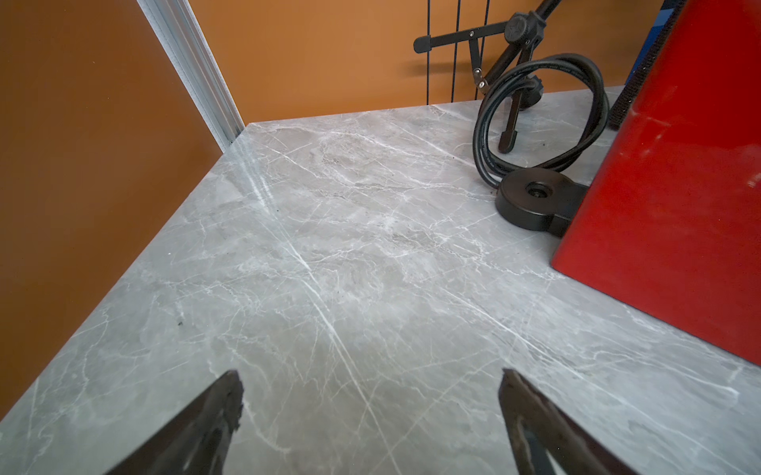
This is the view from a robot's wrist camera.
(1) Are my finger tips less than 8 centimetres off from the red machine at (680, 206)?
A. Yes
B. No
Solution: B
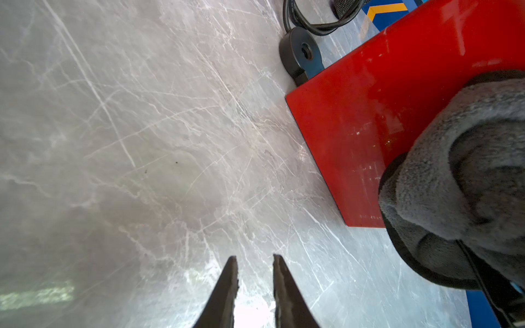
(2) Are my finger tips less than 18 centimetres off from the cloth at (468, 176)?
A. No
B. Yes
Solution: B
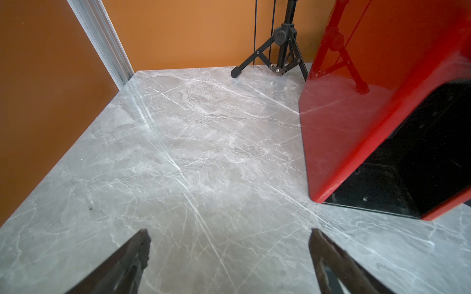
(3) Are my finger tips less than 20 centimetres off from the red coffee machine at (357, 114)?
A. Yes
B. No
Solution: A
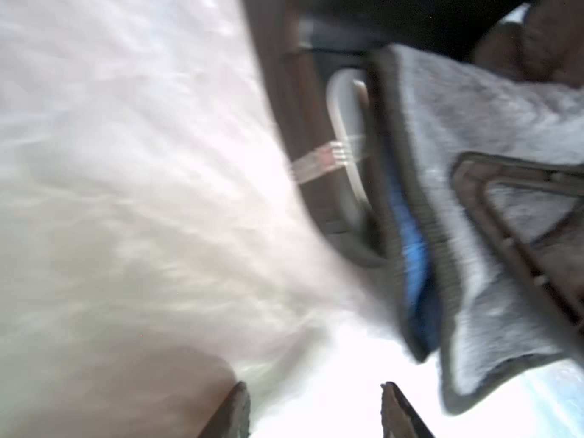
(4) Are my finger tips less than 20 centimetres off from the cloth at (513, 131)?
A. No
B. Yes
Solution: B
